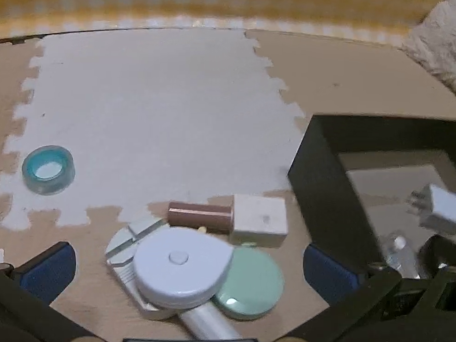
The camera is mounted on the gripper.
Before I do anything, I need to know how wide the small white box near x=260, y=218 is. 3.8 centimeters
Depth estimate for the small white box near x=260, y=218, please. 23.4 centimeters
